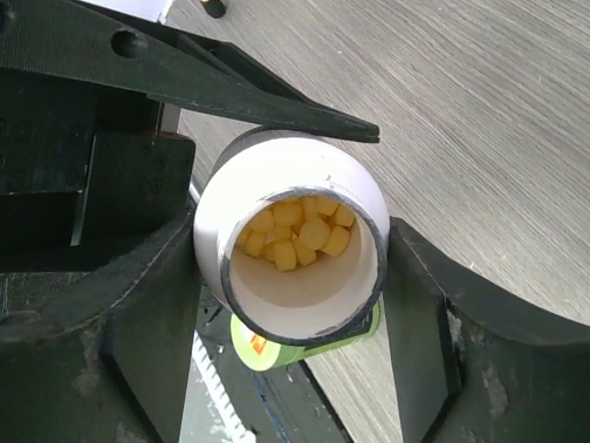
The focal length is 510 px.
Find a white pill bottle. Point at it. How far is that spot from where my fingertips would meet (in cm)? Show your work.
Where the fingertips would meet: pixel (290, 224), depth ≈ 14.9 cm
White pill bottle: pixel (303, 305), depth ≈ 12.3 cm
Forward = object depth - fingertip depth = 12.3 - 14.9 = -2.6 cm
Right of the fingertips ≈ 0.4 cm
Down from the fingertips ≈ 1.7 cm
Straight-line distance = √(forward² + right² + down²) = √((-2.6)² + 0.4² + 1.7²) = 3.1 cm
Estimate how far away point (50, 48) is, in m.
0.134
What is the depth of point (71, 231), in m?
0.178
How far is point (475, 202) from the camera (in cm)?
34.1
